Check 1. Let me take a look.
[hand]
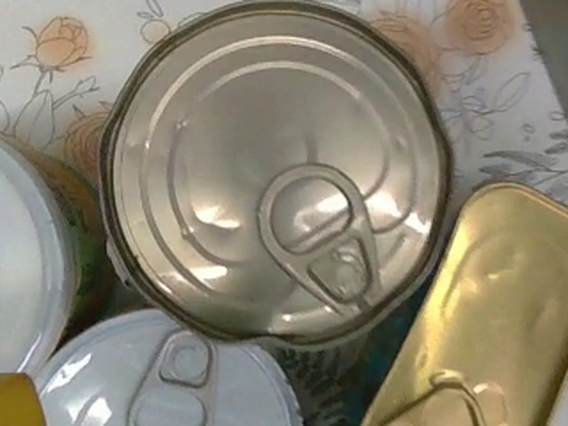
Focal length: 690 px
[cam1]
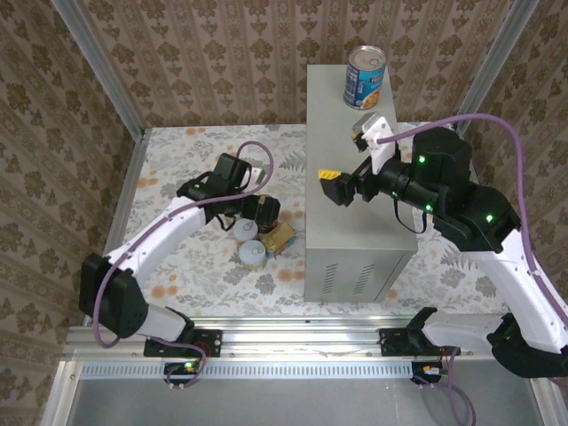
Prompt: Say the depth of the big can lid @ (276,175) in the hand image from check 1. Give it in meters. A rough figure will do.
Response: 0.15 metres, roughly.

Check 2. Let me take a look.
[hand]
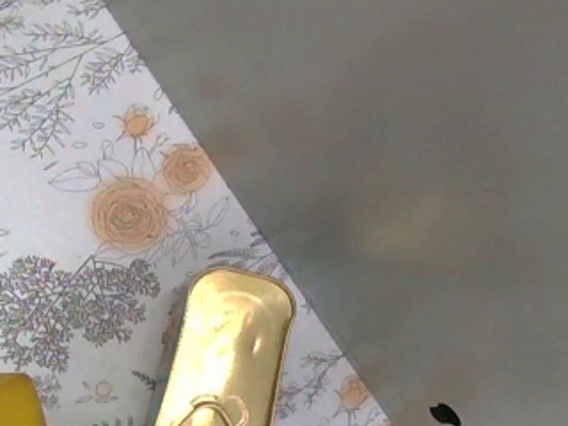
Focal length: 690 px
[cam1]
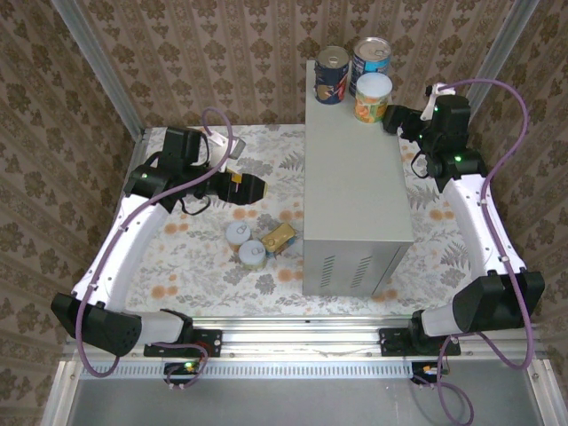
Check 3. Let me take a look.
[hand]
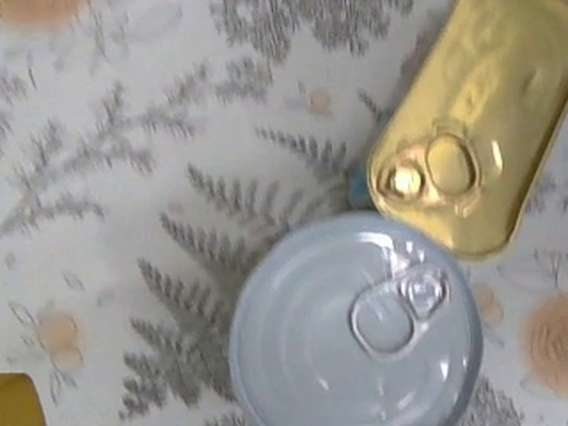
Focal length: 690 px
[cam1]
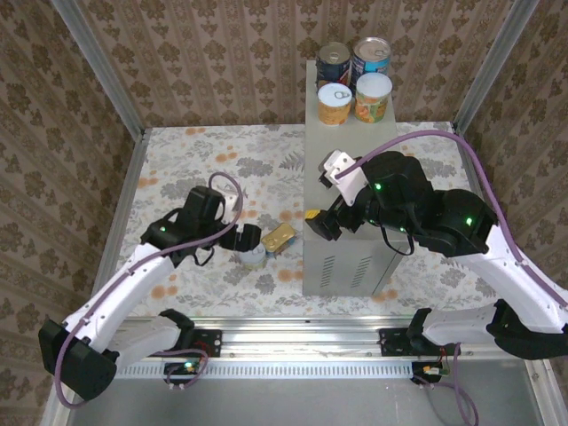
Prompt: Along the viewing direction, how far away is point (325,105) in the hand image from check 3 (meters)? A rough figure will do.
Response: Looks like 0.27 metres.

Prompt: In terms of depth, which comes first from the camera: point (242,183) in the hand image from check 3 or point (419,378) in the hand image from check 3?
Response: Point (419,378) in the hand image from check 3, I think.

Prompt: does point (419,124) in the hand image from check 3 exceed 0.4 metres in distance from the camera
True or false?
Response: False

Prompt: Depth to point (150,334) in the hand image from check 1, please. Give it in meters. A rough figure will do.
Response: 0.19 metres.

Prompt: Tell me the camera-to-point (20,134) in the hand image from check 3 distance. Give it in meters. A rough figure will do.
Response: Looks like 0.26 metres.

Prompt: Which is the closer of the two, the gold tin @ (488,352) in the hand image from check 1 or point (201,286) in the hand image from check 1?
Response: Point (201,286) in the hand image from check 1 is in front.

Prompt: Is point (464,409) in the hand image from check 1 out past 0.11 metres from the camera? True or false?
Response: True

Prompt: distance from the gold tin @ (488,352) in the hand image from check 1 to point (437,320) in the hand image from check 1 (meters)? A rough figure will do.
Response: Looks like 0.02 metres.

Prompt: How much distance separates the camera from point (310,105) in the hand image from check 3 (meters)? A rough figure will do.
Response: 0.27 metres.

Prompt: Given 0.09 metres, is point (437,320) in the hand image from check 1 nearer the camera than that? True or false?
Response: False

